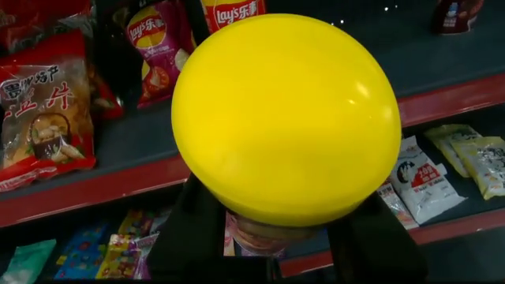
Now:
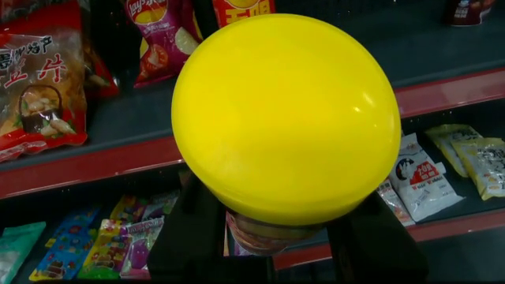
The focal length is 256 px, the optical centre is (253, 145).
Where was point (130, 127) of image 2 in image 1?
[136, 149]
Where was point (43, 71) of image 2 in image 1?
[51, 99]
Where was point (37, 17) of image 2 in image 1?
[43, 47]
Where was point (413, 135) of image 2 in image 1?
[413, 137]
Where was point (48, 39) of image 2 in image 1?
[55, 68]
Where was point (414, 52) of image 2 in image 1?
[406, 63]
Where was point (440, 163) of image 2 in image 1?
[441, 164]
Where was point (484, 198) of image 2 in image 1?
[486, 198]
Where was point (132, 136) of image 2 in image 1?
[138, 158]
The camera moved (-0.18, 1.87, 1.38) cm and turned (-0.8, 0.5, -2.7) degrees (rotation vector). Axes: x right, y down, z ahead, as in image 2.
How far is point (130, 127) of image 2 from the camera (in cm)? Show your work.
In image 1: (136, 149)
Lens distortion: small
Without the rotation = (136, 149) rotated by (0.8, -0.5, 2.7) degrees = (133, 140)
Disparity in y = 140 − 127 = 13 px
Pixels from centre = 140 − 145 = -5 px
Depth = (focal length × move down − pixels from centre × move ahead) / disparity = (256 × 1.87 − (-5) × 1.38) / 13 = (478.72 − (-6.9)) / 13 = 485.62 / 13 = 37.4 cm
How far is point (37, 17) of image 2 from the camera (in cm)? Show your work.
In image 1: (43, 47)
Lens distortion: small
Without the rotation = (43, 47) rotated by (0.8, -0.5, 2.7) degrees = (43, 32)
Disparity in y = 32 − 17 = 15 px
Pixels from centre = 32 − 145 = -113 px
Depth = (focal length × move down − pixels from centre × move ahead) / disparity = (256 × 1.87 − (-113) × 1.38) / 15 = (478.72 − (-155.94)) / 15 = 634.66 / 15 = 42.3 cm
